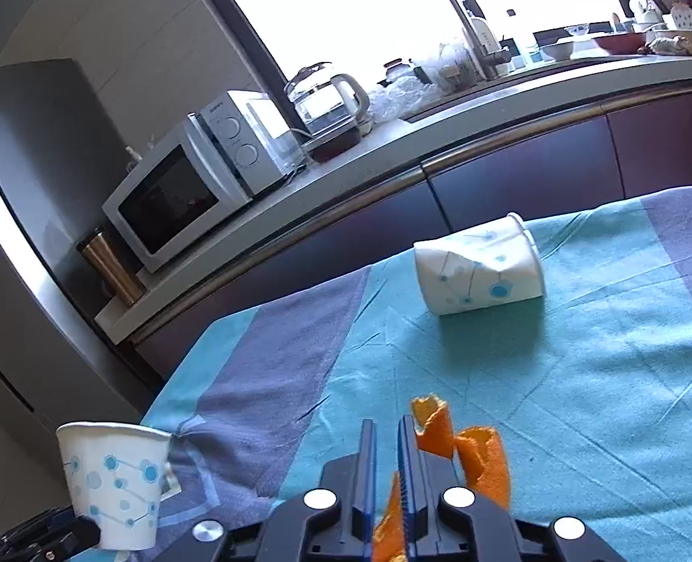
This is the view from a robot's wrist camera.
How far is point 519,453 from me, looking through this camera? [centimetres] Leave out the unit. 13.4
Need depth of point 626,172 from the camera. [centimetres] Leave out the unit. 47.5
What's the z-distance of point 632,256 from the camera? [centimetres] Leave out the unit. 18.7
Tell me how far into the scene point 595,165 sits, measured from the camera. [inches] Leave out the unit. 18.9
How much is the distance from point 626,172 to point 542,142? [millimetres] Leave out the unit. 185
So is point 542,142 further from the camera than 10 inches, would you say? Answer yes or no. Yes
